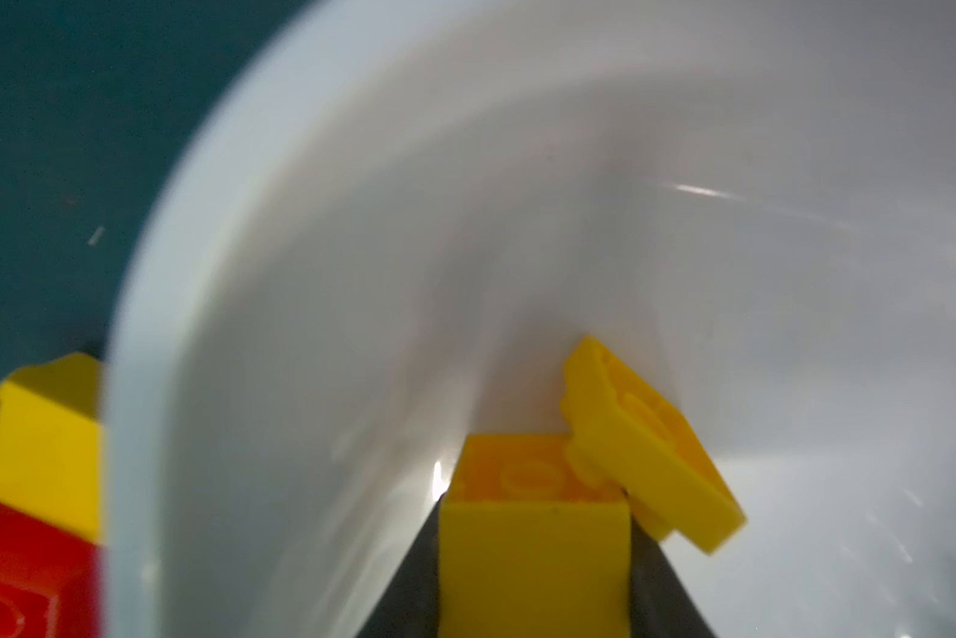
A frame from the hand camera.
Is the flat yellow lego at pixel <649, 440> right of the gripper or left of it? Use a full sentence.

Relative to my fingers, the flat yellow lego at pixel <649, 440> is on my right.

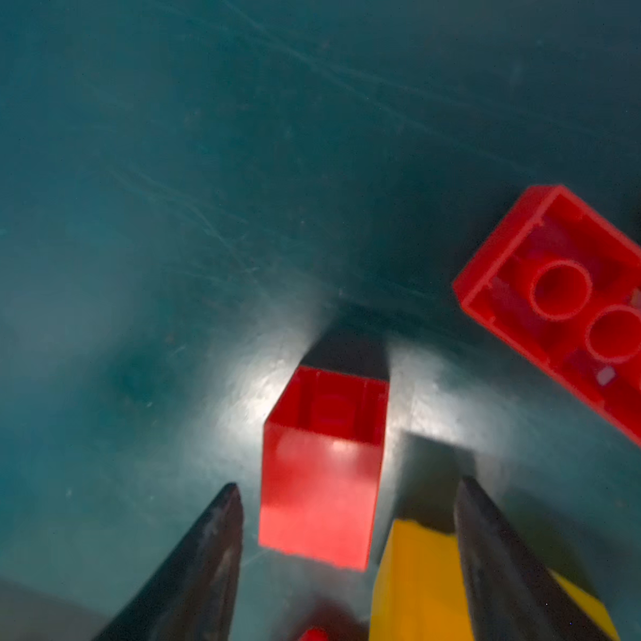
Is the orange-yellow brick at pixel <414, 577> right of the gripper or left of it? Use a full sentence.

Relative to my fingers, the orange-yellow brick at pixel <414, 577> is on my right.

